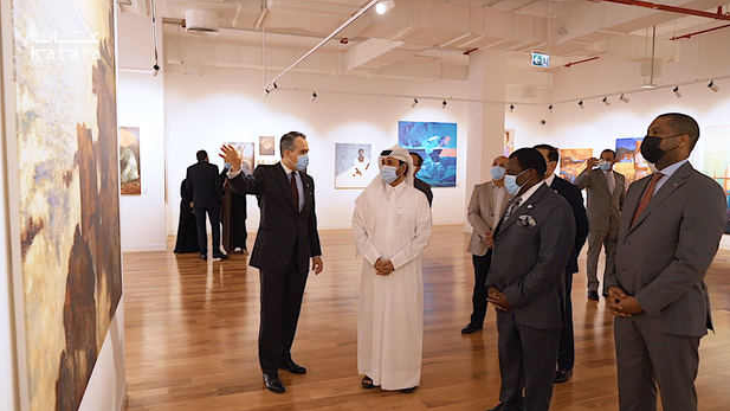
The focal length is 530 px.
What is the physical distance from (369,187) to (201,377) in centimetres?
203

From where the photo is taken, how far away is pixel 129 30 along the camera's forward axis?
982cm

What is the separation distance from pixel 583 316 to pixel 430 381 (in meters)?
2.73

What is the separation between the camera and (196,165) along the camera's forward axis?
9.60 metres

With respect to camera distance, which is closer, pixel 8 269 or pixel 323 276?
pixel 8 269

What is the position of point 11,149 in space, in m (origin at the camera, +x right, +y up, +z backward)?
(-0.81, 0.13, -1.20)

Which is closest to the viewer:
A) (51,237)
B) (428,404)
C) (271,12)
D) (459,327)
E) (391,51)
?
(51,237)

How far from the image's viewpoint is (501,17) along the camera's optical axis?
9143mm

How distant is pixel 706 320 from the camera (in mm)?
2633

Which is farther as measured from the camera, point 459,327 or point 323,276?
point 323,276

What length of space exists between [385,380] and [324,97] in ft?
37.1

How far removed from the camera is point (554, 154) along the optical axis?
170 inches

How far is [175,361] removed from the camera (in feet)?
14.9

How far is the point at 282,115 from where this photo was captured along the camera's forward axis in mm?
13857

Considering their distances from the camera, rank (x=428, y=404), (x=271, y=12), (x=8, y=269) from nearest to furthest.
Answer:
(x=8, y=269)
(x=428, y=404)
(x=271, y=12)

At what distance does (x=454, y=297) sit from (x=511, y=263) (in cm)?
389

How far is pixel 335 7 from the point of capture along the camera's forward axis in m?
7.84

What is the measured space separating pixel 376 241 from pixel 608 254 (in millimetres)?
3985

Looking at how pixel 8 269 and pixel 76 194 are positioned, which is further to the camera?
pixel 76 194

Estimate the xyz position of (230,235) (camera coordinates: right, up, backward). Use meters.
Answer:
(-2.54, -0.56, -9.96)

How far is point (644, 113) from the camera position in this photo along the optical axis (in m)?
13.6

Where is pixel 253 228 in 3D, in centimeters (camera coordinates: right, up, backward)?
(-291, -59, -1383)

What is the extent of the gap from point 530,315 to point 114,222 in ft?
8.09
